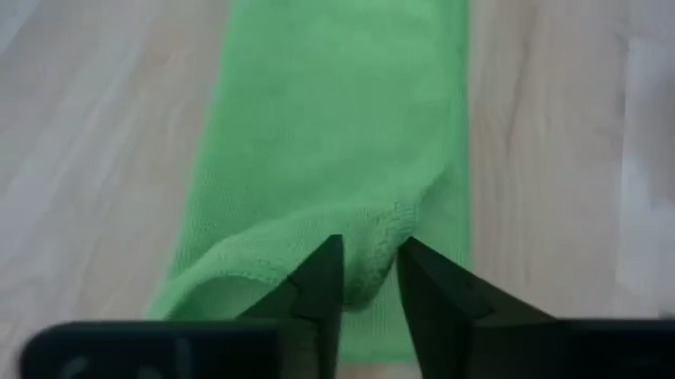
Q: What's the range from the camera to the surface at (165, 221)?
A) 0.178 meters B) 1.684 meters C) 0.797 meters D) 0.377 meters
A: A
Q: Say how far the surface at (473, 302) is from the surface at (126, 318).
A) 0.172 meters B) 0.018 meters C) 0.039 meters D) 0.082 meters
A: A
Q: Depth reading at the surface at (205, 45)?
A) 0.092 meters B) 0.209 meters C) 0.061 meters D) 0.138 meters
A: B
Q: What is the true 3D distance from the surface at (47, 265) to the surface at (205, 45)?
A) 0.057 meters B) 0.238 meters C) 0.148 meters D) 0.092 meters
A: C
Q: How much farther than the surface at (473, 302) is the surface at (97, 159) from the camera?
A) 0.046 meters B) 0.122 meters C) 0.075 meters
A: B
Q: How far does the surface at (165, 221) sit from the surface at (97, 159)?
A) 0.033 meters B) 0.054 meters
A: B
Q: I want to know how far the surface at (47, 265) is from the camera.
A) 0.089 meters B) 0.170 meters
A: B
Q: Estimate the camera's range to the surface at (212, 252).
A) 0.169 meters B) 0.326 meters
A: A
